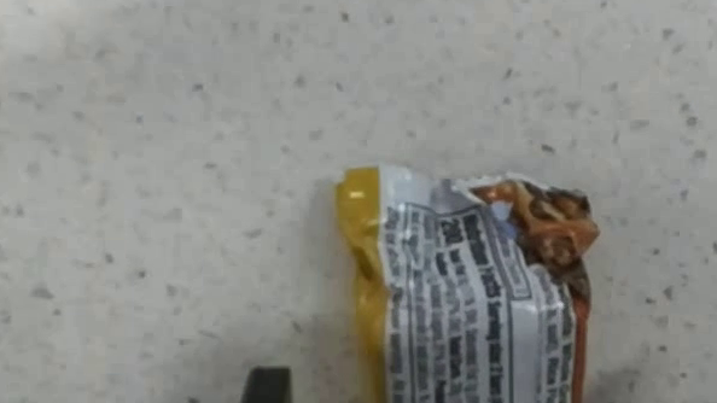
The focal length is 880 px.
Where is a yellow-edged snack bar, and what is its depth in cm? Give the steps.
Location: (483, 380)
Edges: (367, 373), (582, 390)
Apparent size = √((582 - 367)² + (390 - 373)²) = 216 px
Actual size ≈ 4.2 cm
Depth = focal length · actual size / apparent size = 880 · 4.2 / 216 = 17.1 cm
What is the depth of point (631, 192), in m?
0.180
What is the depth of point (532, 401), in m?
0.167
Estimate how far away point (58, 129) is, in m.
0.163
